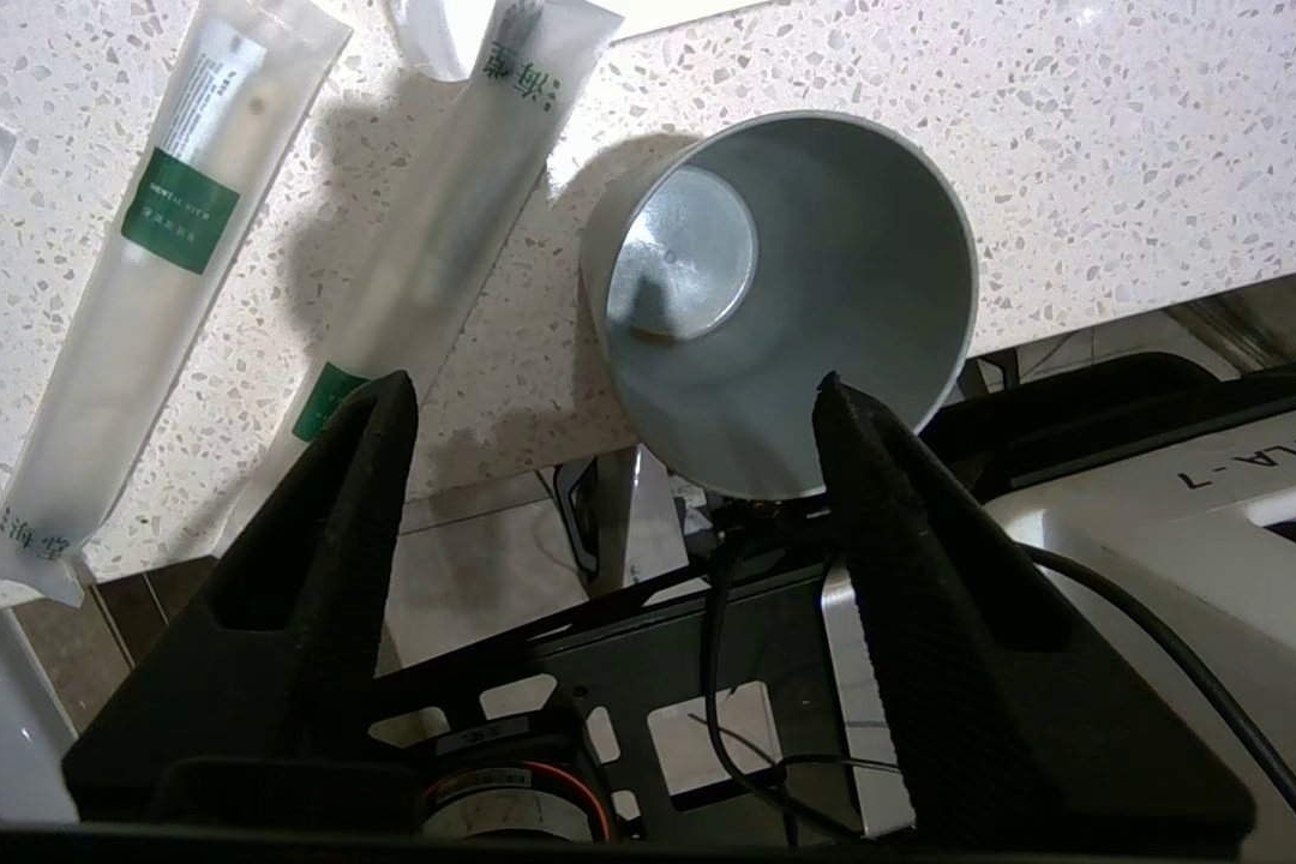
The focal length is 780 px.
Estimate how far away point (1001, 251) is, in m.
0.270
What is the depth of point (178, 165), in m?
0.227
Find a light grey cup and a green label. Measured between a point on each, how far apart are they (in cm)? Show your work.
Light grey cup: pixel (779, 247), depth ≈ 24.0 cm
Green label: pixel (183, 202), depth ≈ 22.9 cm
Difference across the image ≈ 18.1 cm
Depth difference = 24.0 − 22.9 = 1.1 cm
Total distance = √(difference across the image² + depth difference²) = √(18.1² + 1.1²) = 18.1 cm
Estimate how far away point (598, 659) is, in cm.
33.5
